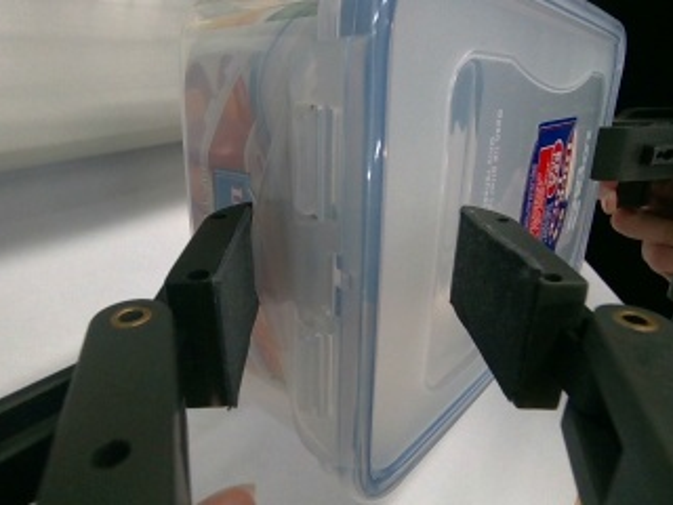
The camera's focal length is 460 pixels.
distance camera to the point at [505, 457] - 26 cm
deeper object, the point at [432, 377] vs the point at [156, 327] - the point at [432, 377]
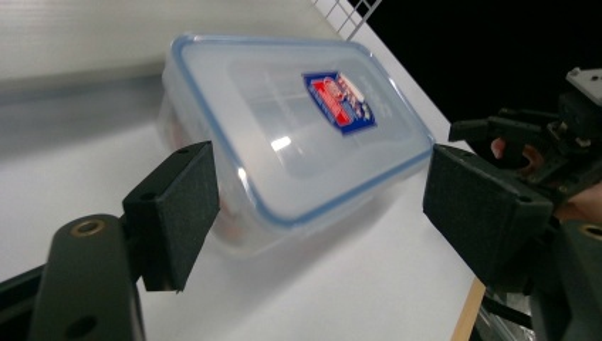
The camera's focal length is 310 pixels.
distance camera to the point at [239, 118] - 16 cm
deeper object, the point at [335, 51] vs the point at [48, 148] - the point at [335, 51]
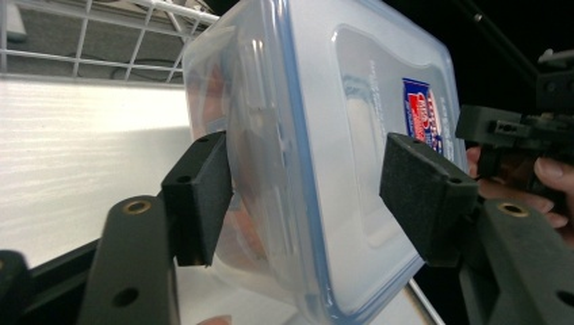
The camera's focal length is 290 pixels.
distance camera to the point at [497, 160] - 25 cm
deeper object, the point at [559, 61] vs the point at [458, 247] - the point at [559, 61]
